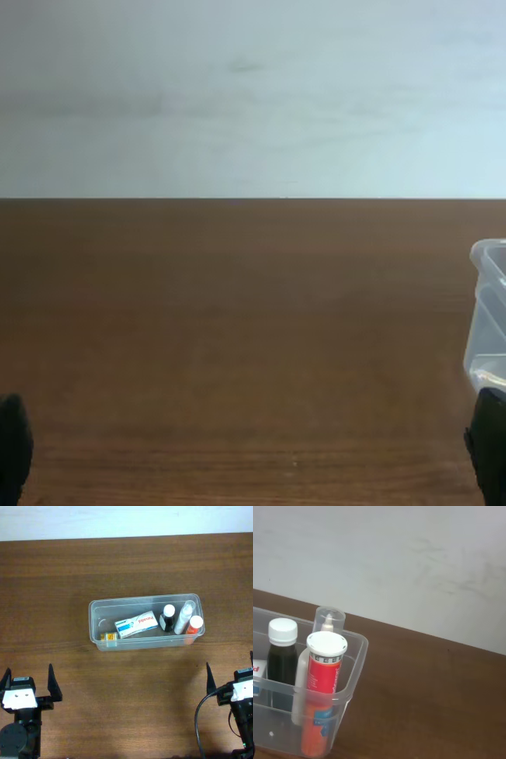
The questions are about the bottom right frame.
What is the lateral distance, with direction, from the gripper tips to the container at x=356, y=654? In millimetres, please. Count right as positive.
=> -23
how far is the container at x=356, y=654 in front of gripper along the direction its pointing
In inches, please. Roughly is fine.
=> 8
